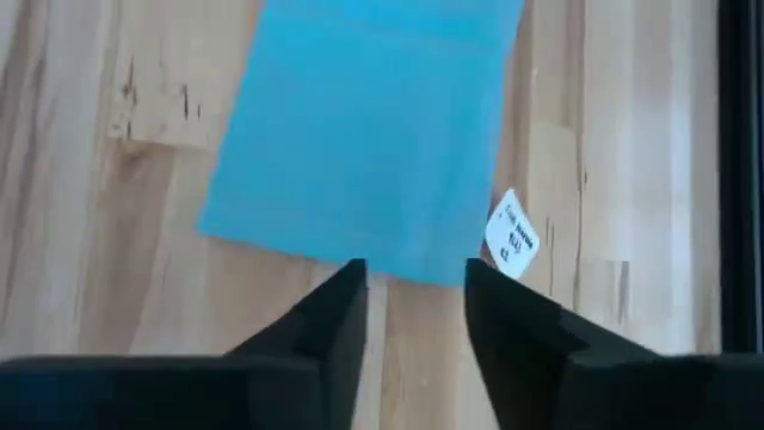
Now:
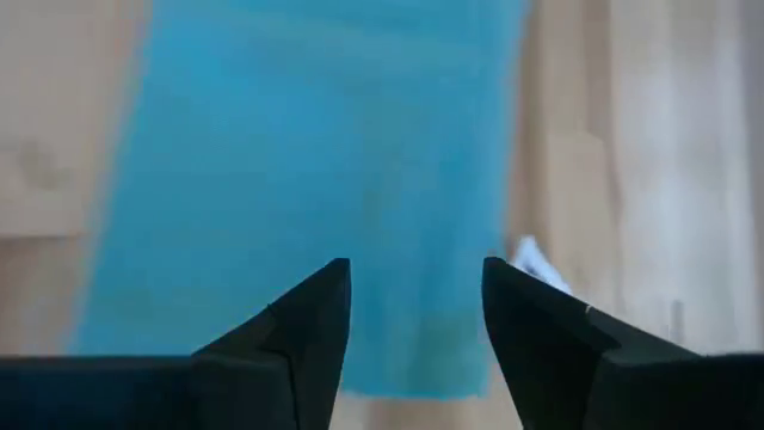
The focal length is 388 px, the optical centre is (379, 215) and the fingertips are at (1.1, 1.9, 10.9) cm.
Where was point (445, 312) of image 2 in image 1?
[451, 228]
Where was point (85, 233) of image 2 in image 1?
[210, 149]
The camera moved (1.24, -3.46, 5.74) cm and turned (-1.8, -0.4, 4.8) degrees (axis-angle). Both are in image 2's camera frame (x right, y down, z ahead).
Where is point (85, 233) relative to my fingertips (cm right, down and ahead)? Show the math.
Match in image 1: (210, 149)
Lens distortion: small
Corrected for the turn = (210, 149) rotated by (1.8, 0.4, -4.8) degrees = (207, 151)
Shift in x = 207 - 85 = 122 px
Pixels from centre = 207 - 379 = -172 px
Depth = (focal length · move right - pixels from centre · move ahead) / shift = (388 · 1.24 - (-172) · 5.74) / 122 = (481.12 - (-987.28)) / 122 = 1468.4 / 122 = 12.0 cm
Right of the camera = (x - centre x) · depth / focal length = (85 - 379) · 12.0 / 388 = -9.1 cm
Down from the camera = (y - centre y) · depth / focal length = (233 - 215) · 12.0 / 388 = 0.6 cm
Offset = (right, down, depth) - fingertips = (-9.1, 0.6, 12.0) - (1.1, 1.9, 10.9) = (-10.2, -1.3, 1.1) cm
Would closing now pinch that exact spot? no
